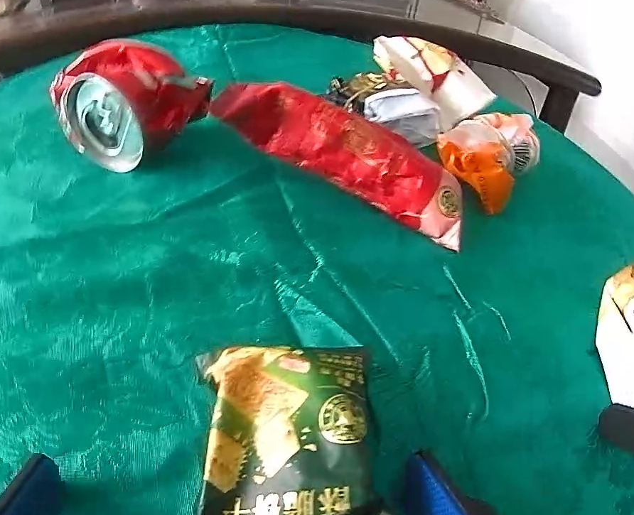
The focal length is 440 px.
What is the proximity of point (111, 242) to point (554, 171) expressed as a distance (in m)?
0.311

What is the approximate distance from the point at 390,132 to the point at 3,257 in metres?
0.175

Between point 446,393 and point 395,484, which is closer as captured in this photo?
point 395,484

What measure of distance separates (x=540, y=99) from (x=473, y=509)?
0.899 m

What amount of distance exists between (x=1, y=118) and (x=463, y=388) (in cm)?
32.0

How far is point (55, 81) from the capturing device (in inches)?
7.87

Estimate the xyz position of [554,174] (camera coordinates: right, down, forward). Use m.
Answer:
(0.183, -0.071, 0.298)

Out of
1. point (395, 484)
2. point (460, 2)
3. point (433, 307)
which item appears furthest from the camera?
point (460, 2)

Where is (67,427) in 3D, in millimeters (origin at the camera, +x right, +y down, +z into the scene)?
(-71, 47, 103)

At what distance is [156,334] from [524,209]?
21.5 cm

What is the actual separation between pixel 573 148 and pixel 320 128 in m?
0.314

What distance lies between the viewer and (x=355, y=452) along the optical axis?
0.306 feet

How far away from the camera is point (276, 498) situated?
86mm

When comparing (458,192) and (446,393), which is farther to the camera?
(458,192)

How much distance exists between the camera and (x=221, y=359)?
0.115 meters

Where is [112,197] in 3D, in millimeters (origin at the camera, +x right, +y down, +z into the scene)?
(-90, -30, 182)

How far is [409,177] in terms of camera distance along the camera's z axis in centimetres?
18.7

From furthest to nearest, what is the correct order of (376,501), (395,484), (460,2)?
(460,2) → (395,484) → (376,501)

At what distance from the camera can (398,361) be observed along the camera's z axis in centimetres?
14.1

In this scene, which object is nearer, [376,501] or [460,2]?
[376,501]

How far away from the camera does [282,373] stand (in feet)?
0.353

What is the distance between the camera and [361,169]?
0.618 ft

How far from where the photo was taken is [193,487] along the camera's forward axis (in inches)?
3.89
